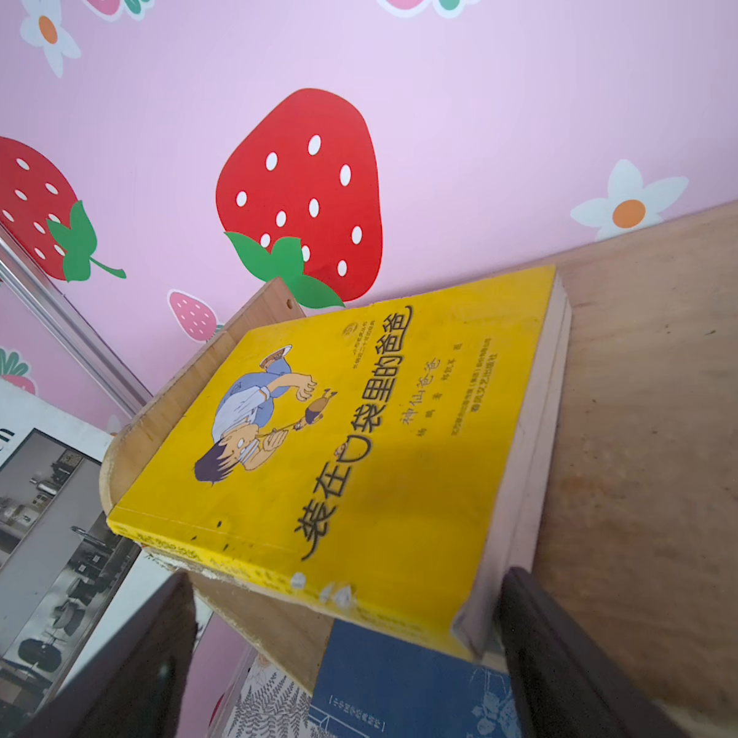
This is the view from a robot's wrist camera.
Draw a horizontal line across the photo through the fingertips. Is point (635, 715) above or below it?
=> below
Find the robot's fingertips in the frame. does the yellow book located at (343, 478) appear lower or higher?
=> higher
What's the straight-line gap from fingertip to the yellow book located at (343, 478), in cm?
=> 5.1 cm
